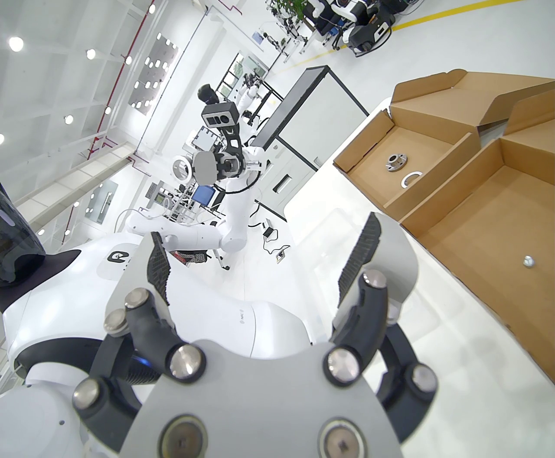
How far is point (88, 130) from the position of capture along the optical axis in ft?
17.317

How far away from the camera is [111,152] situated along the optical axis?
5.739m

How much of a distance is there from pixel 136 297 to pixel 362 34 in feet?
11.562

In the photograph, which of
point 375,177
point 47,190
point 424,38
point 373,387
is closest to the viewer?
point 373,387

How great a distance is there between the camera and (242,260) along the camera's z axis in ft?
10.459

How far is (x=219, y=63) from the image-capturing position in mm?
5018

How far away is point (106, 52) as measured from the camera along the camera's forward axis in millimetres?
4469

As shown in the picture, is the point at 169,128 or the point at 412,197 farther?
the point at 169,128

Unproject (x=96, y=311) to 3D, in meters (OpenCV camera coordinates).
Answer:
(-0.258, 0.135, 0.310)

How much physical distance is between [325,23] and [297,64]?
5.286ft

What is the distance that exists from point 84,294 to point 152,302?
13.91 inches

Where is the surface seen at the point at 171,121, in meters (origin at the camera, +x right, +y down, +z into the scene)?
(-2.581, -2.745, 5.582)

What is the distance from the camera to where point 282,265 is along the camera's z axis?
85.21 inches

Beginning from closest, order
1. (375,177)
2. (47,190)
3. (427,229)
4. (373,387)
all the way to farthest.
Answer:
(373,387), (427,229), (375,177), (47,190)

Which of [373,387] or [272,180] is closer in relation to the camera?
[373,387]

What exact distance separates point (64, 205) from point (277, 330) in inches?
235.75

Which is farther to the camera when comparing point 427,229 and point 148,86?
point 148,86

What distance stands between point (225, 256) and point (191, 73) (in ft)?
15.418

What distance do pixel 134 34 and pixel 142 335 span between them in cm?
740.3

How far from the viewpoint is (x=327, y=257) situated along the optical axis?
0.602 meters

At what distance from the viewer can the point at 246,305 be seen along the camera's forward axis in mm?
541

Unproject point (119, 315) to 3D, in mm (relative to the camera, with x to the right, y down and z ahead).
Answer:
(-56, 36, 79)

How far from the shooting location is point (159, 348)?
0.061 metres
